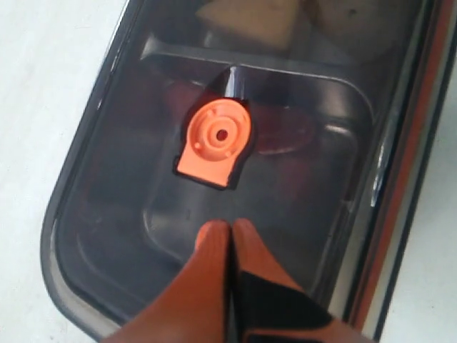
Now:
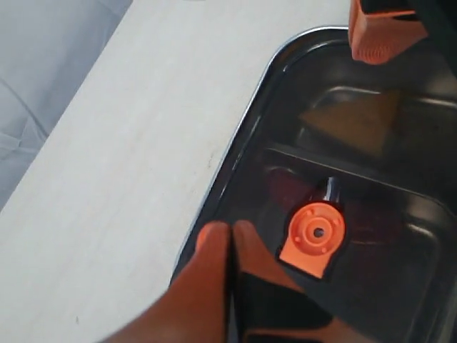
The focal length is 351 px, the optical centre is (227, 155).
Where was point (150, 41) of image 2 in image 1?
out of view
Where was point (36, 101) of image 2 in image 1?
out of view
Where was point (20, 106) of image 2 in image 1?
out of view
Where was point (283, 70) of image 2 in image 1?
out of view
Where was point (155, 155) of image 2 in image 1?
[20, 72]
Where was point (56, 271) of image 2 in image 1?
out of view
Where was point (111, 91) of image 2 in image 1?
out of view
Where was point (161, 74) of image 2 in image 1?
out of view
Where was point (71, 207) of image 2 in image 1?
out of view
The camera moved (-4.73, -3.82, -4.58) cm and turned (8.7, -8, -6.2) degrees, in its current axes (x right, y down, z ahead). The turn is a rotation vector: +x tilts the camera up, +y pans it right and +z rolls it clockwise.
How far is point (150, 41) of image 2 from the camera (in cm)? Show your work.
In image 1: out of view, so can't triangulate
Depth: about 46.2 cm
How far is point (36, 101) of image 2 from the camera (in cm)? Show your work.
In image 1: out of view, so can't triangulate
Depth: about 53.9 cm
